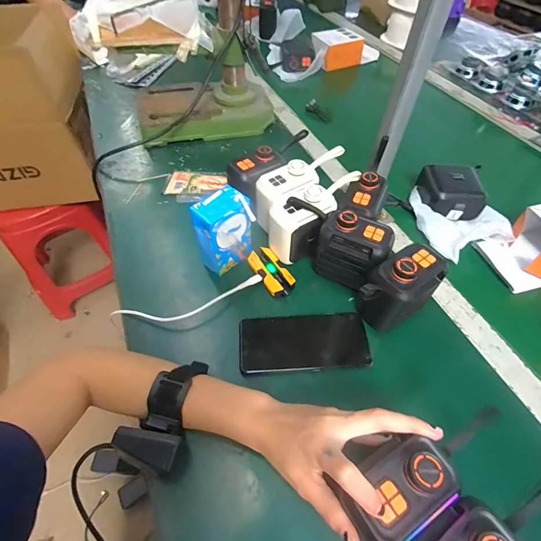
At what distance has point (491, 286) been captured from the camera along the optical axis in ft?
1.573

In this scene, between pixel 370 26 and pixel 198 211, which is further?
pixel 370 26

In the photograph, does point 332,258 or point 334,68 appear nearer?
point 332,258

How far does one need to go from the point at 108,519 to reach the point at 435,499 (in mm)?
1062

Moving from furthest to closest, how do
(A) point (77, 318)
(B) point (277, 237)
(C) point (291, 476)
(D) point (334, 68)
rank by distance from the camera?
(A) point (77, 318), (D) point (334, 68), (B) point (277, 237), (C) point (291, 476)

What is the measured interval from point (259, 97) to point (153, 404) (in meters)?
0.657

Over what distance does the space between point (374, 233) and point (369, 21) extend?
126.4 centimetres

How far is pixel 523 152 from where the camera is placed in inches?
30.66

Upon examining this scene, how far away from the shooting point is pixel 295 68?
891mm

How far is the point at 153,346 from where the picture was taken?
0.409 m

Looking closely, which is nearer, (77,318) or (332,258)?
(332,258)

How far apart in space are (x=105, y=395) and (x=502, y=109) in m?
0.975

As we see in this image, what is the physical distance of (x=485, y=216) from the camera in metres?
0.529

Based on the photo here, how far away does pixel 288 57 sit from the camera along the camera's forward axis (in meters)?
0.882

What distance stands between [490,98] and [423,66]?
61.0 cm

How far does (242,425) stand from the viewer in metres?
0.308

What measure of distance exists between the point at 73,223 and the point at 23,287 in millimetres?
849

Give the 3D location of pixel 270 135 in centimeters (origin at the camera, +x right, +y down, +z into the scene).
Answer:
(-0.1, -29.8, 72.0)

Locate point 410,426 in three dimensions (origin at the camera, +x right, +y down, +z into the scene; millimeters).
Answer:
(112, 125, 261)

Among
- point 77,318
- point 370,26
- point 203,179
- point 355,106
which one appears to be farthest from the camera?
point 77,318

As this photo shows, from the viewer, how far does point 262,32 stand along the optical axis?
106.1cm

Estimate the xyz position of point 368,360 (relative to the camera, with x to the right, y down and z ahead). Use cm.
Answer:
(11.5, 10.5, 38.1)

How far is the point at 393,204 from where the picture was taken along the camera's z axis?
569 millimetres
